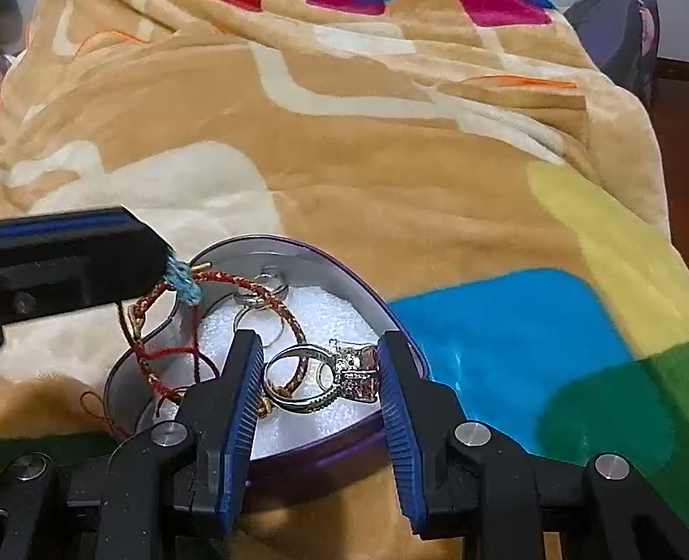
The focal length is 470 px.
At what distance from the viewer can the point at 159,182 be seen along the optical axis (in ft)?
0.81

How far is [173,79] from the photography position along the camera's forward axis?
280 millimetres

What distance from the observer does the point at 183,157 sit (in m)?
0.25

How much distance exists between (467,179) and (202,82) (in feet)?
0.59

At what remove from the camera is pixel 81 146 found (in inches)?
10.45

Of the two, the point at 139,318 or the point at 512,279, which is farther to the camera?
the point at 512,279

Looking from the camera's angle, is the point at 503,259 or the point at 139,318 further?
the point at 503,259

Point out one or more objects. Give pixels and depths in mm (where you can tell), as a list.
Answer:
- patchwork fleece blanket [366, 154]: 248 mm
- gold-and-red twisted bangle [267, 295]
- pink-stone setting [363, 373]: 147 mm
- red cord bracelet [169, 336]

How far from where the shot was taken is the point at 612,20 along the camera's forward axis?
95.6cm

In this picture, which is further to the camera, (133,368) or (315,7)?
(315,7)

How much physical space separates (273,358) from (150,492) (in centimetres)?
9.7

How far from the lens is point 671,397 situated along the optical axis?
5.95 inches

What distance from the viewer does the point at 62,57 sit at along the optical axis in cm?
45.4

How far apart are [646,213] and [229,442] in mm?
393

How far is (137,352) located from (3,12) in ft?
6.17

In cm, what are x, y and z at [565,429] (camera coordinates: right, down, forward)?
(7.8, 5.4, 14.7)

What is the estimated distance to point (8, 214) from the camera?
0.24 metres

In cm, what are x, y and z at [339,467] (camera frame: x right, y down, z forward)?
(-0.1, 5.6, 13.2)
